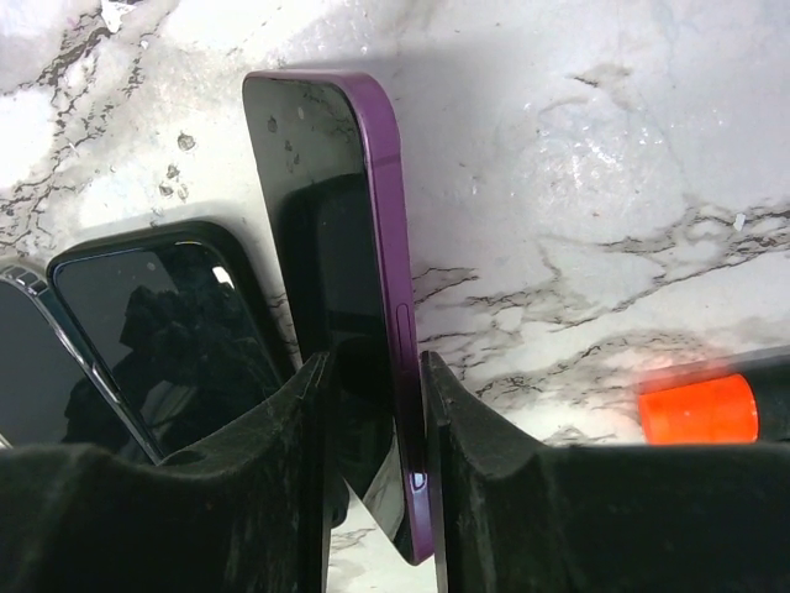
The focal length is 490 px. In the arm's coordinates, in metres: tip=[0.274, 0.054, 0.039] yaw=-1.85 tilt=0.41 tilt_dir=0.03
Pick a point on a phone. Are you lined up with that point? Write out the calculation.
Phone: pixel (325, 138)
Spot straight below the gripper: (379, 363)
Offset right in the image ≈ -0.007 m
Offset up in the image ≈ 0.068 m
Image right, in the arm's axes = (cos(yaw), sin(yaw)) = (cos(-1.85), sin(-1.85)) = (-0.276, -0.961)
Image up, in the arm's axes = (-sin(yaw), cos(yaw)) = (0.961, -0.276)
Move = offset right × image right + offset up × image up = -0.007 × (-0.276, -0.961) + 0.068 × (0.961, -0.276) = (0.067, -0.012) m
Target = tip + move = (0.274, 0.054) + (0.067, -0.012) = (0.341, 0.042) m
Distance to move = √(0.067² + (-0.012)²) = 0.068 m
Lined up (within 0.02 m)? 0.068 ≥ 0.02, so no
